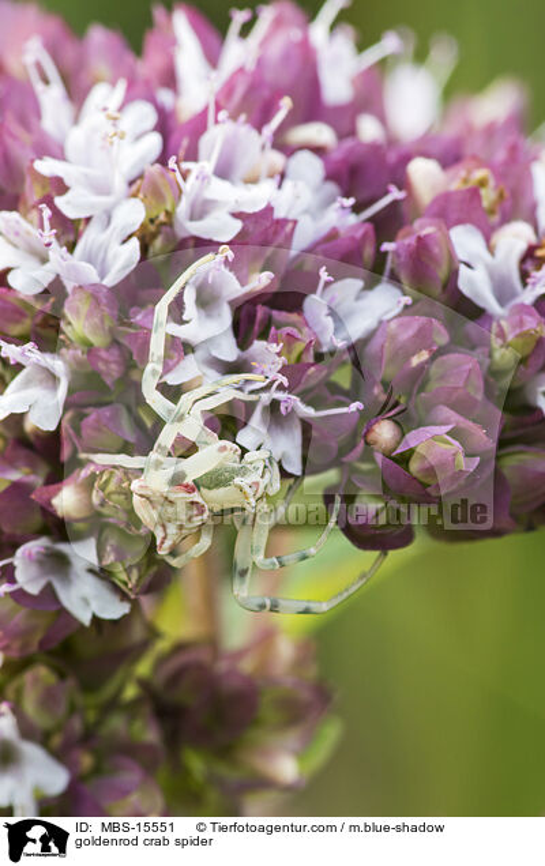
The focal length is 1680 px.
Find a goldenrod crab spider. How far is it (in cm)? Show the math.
Position in the image: (211, 478)
Opposite edges: (157, 304), (277, 612)
Size in pixels = √((277 − 157)² + (612 − 304)²) = 331 px
Real size ≈ 1.6 cm
Distance from the camera = focal length × real size ÷ size in pixels = 1680 × 1.6 ÷ 331 = 8.1 cm
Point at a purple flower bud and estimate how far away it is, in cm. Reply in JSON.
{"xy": [424, 256], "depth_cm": 8.4}
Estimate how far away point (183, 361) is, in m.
0.080
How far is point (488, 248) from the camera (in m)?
0.087
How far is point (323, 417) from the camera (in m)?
0.082
